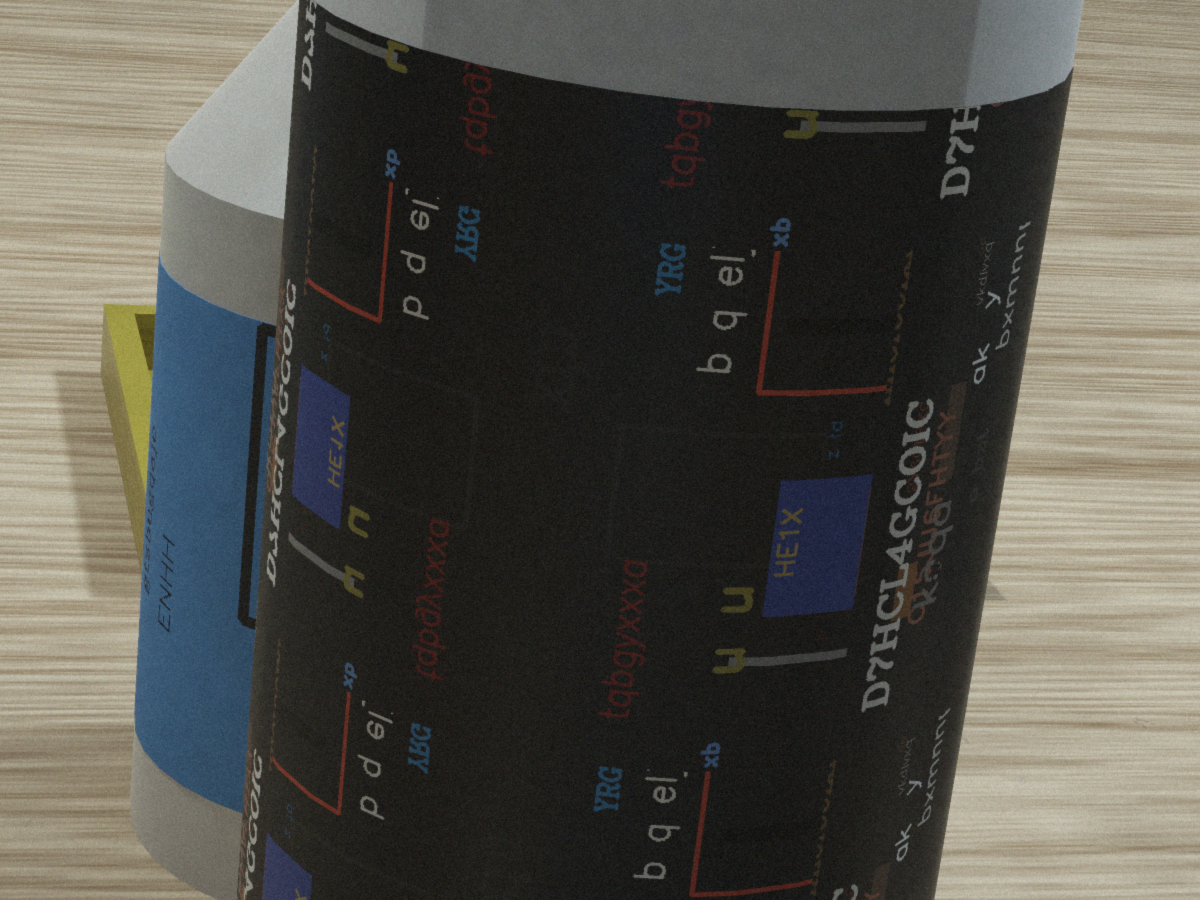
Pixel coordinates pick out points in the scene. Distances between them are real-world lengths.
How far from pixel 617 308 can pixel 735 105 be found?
0.069 ft

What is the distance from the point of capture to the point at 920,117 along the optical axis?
0.809 feet

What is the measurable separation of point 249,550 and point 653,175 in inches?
6.02

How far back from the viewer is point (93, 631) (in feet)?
1.578

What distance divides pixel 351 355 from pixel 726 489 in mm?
38

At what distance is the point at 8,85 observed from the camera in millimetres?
832

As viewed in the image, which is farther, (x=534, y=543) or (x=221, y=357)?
(x=221, y=357)

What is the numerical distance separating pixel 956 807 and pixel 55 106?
1.475 ft

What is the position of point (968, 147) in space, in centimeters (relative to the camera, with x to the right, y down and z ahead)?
(3.3, -2.7, 25.1)

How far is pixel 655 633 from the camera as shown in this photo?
258mm

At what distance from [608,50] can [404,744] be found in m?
0.071

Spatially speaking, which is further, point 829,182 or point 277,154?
point 277,154

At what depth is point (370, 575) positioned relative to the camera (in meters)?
0.266

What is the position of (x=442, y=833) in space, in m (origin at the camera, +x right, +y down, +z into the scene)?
(-0.015, 0.037, 0.269)

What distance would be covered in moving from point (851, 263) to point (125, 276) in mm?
443

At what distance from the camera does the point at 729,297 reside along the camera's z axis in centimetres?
24.7

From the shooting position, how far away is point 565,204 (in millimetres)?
245

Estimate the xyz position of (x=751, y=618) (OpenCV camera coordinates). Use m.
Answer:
(0.014, 0.016, 0.259)

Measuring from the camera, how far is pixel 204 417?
0.381 m

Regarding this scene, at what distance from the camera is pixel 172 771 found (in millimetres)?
402
